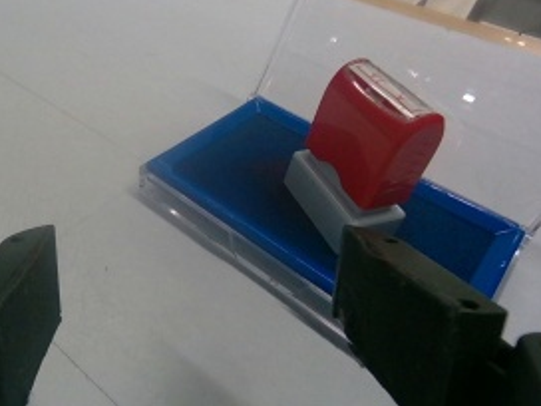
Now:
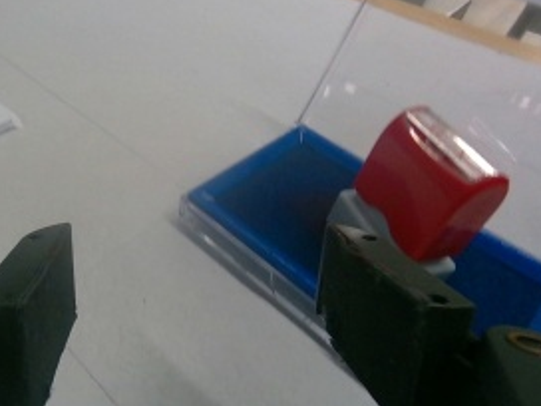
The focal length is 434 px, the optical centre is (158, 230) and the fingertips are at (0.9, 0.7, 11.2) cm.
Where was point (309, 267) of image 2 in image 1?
[268, 226]
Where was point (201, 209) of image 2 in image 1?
[163, 180]
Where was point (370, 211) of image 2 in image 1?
[323, 168]
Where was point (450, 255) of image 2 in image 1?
[398, 203]
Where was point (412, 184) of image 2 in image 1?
[357, 133]
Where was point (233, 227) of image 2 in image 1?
[195, 196]
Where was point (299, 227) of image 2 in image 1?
[257, 190]
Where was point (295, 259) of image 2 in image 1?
[255, 221]
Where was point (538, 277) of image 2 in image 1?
[484, 224]
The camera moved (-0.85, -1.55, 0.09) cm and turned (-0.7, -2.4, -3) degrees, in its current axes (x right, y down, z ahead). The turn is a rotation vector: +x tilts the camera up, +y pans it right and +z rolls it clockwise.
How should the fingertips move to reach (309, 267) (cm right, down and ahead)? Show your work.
Match in image 1: (268, 226)
Lens distortion: small
With the camera's turn undone = (268, 226) rotated by (0.7, 2.4, 3) degrees = (288, 227)
Parallax in y = 227 - 267 = -40 px
Pixels from centre = 227 - 230 = -3 px
Depth = (focal length × move down - pixels from centre × move ahead) / parallax = (434 × (-1.55) - (-3) × 0.09) / (-40) = (-672.7 - (-0.27)) / (-40) = -672.43 / (-40) = 16.8 cm
Right of the camera = (x - centre x) × depth / focal length = (309 - 158) × 16.8 / 434 = 5.8 cm
Down from the camera = (y - centre y) × depth / focal length = (267 - 230) × 16.8 / 434 = 1.4 cm
From the fingertips = (right, down, depth) - fingertips = (5.8, 1.4, 16.8) - (0.9, 0.7, 11.2) = (4.9, 0.7, 5.6) cm
Between the fingers? no
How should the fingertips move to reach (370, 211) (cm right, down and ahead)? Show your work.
Match in image 1: (323, 168)
Lens distortion: small
With the camera's turn undone = (323, 168) rotated by (0.7, 2.4, 3) degrees = (348, 171)
Parallax in y = 171 - 211 = -40 px
Pixels from centre = 171 - 230 = -59 px
Depth = (focal length × move down - pixels from centre × move ahead) / parallax = (434 × (-1.55) - (-59) × 0.09) / (-40) = (-672.7 - (-5.31)) / (-40) = -667.39 / (-40) = 16.7 cm
Right of the camera = (x - centre x) × depth / focal length = (370 - 158) × 16.7 / 434 = 8.2 cm
Down from the camera = (y - centre y) × depth / focal length = (211 - 230) × 16.7 / 434 = -0.7 cm
From the fingertips = (right, down, depth) - fingertips = (8.2, -0.7, 16.7) - (0.9, 0.7, 11.2) = (7.3, -1.4, 5.5) cm
Between the fingers? no
